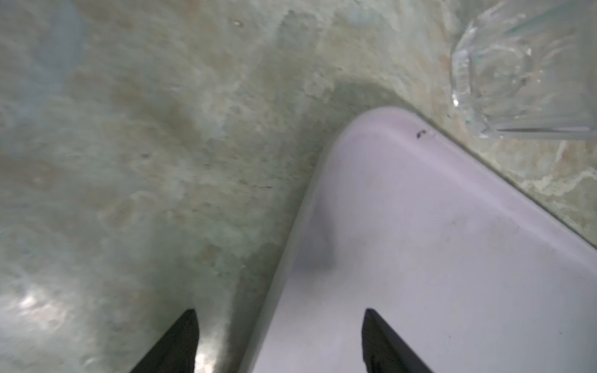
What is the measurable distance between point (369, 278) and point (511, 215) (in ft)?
0.363

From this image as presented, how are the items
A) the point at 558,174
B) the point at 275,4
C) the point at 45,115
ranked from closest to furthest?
the point at 45,115, the point at 275,4, the point at 558,174

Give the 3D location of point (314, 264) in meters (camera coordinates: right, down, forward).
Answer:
(0.007, 0.033, 0.113)

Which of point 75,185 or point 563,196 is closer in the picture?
point 75,185

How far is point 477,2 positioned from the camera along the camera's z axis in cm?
14.5

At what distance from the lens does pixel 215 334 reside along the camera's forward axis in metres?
0.100

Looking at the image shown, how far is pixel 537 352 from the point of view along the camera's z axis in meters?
0.193

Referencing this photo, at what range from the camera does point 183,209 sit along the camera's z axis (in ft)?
0.297

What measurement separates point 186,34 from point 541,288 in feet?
0.855

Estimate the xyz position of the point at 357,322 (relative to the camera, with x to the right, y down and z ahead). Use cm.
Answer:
(2.8, 6.1, 12.5)

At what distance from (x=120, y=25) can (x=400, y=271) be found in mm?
154

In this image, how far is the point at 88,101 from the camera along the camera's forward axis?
0.247 ft

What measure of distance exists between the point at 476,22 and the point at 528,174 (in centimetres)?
10.3

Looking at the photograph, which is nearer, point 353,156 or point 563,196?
point 353,156

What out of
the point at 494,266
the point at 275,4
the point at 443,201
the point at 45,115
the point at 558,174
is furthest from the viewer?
the point at 558,174

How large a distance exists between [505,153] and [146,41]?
203mm

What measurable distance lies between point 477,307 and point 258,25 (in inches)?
7.44

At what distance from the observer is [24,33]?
67 millimetres

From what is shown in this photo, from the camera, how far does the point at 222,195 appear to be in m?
0.096

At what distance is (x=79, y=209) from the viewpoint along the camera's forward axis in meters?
0.077

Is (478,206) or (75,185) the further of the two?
(478,206)

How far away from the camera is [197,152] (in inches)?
3.57

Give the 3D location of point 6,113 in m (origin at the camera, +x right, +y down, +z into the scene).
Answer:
(-0.087, -0.021, 0.067)
